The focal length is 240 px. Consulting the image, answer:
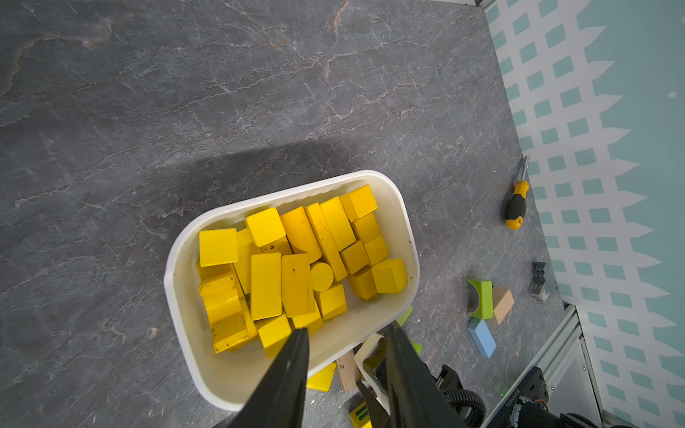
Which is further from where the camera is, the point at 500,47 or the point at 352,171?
the point at 500,47

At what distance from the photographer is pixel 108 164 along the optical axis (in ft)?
0.73

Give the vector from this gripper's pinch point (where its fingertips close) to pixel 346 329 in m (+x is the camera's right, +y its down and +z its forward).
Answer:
(0.001, 0.076, 0.170)

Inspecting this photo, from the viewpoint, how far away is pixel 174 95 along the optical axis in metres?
0.25

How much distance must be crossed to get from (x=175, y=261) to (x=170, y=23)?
0.24 metres

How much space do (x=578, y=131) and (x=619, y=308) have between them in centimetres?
37.7

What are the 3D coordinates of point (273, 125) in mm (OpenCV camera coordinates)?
(-88, -96, 294)

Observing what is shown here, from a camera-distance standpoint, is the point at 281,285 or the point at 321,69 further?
the point at 321,69

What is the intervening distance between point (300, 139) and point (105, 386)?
291mm

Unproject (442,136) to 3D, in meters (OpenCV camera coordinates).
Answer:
(0.178, -0.123, 0.435)

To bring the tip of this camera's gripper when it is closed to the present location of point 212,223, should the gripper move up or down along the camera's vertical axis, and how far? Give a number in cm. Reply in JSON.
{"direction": "up", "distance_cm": 3.8}

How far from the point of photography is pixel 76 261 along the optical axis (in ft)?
0.68

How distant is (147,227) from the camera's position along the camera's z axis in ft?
0.76

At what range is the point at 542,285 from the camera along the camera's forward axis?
50.7 centimetres

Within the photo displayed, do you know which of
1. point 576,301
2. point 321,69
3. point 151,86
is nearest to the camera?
point 151,86

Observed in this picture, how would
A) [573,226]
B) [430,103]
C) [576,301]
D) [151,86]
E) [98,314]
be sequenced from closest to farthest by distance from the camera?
[98,314] → [151,86] → [430,103] → [573,226] → [576,301]

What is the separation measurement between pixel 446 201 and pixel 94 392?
47.5 centimetres

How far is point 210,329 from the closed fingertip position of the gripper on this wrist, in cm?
18.3

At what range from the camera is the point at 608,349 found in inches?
22.17

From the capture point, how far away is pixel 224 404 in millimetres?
190

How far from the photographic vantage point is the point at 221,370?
0.21 m

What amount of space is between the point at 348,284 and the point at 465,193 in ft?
0.93

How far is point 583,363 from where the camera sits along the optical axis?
0.58m

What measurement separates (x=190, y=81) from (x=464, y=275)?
0.48m

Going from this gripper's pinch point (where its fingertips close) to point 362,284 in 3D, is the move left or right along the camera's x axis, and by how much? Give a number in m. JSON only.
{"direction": "right", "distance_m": 0.021}

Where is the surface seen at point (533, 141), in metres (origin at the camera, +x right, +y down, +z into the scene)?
(0.446, -0.149, 0.566)

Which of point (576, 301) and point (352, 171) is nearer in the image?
point (352, 171)
